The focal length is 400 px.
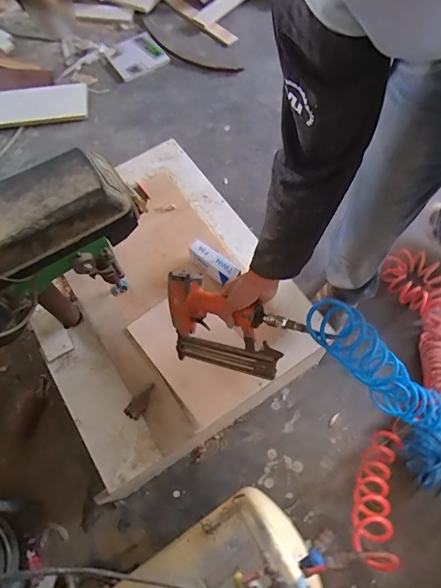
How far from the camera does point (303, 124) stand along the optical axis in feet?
1.304

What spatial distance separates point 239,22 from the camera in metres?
1.517

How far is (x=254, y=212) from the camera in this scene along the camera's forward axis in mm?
1228

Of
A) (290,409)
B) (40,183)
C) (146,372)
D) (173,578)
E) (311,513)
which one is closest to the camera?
(40,183)

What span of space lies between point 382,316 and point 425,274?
0.168 meters

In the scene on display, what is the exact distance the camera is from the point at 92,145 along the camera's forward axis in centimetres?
140.1

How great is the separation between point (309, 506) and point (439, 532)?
0.290m

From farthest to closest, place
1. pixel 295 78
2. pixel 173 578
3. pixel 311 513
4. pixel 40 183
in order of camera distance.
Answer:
pixel 311 513, pixel 173 578, pixel 40 183, pixel 295 78

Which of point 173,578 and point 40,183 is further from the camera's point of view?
point 173,578

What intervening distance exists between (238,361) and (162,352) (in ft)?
0.884

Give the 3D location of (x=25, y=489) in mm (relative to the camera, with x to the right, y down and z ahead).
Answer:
(-446, 448, 922)

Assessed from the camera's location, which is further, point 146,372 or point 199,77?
point 199,77

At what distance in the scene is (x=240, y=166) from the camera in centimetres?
130.4

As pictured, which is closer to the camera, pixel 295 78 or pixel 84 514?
pixel 295 78

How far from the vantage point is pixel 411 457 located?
37.10 inches

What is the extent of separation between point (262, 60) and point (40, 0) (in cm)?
85.4

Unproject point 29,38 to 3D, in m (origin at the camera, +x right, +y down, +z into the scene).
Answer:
(-0.711, -0.951, 1.497)

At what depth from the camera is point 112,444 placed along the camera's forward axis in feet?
2.588

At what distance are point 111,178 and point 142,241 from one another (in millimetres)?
337

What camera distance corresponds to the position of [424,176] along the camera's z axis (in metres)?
0.580

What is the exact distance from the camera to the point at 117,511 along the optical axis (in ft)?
3.059

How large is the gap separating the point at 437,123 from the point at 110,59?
4.383 feet

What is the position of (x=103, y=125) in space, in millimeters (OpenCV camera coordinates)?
(-408, -589, 1409)
